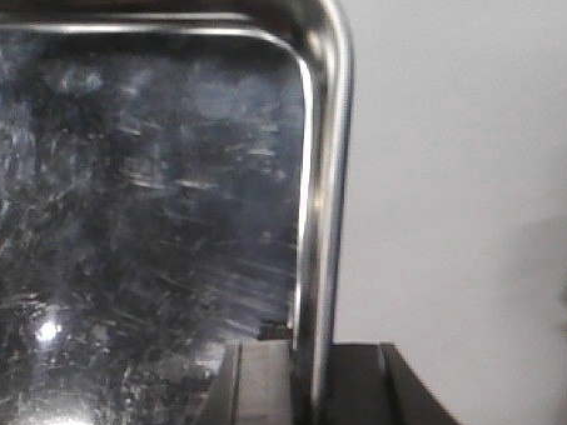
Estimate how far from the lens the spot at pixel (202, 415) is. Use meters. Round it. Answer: 0.09m
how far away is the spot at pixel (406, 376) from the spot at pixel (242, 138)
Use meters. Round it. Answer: 0.09m
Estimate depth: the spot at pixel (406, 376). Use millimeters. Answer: 98mm
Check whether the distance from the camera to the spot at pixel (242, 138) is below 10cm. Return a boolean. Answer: false
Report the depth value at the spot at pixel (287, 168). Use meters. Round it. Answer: 0.16m
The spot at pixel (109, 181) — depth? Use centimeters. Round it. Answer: 17cm
